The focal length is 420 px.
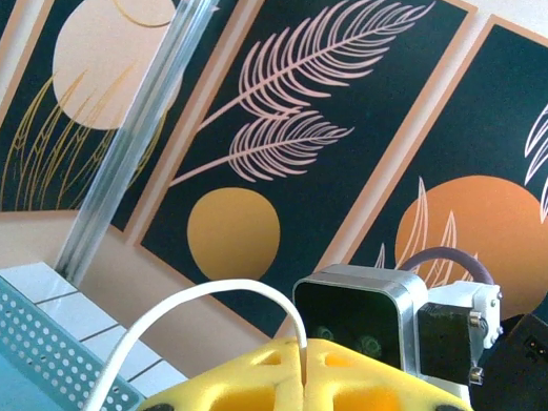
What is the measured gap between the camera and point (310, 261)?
0.695 meters

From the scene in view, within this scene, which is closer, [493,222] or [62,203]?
[493,222]

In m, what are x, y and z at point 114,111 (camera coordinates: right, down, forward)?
(-0.274, -0.161, 0.726)

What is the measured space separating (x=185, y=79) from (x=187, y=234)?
28.1 centimetres

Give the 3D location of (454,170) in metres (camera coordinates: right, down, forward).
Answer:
(0.274, -0.052, 0.617)

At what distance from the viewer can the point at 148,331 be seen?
0.790m

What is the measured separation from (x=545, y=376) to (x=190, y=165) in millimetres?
665

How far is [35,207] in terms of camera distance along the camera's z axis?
0.695 metres

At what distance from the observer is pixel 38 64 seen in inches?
22.17

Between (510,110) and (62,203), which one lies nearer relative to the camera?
(510,110)

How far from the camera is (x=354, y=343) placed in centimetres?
14.6

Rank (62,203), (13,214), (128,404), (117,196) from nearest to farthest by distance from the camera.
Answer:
(128,404)
(13,214)
(62,203)
(117,196)

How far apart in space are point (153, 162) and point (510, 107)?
23.82 inches

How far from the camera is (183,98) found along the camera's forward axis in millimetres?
759

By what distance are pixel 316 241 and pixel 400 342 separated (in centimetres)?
56.2

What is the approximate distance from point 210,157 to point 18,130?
11.43 inches

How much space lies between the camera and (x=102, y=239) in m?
0.824

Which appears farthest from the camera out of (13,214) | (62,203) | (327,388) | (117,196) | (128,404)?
(117,196)

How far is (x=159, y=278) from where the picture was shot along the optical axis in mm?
787

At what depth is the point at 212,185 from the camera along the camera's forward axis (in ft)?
2.455

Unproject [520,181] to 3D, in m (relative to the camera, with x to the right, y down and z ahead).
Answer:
(0.359, -0.035, 0.589)

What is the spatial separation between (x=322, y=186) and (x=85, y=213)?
17.80 inches

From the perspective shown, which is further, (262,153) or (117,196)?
(117,196)
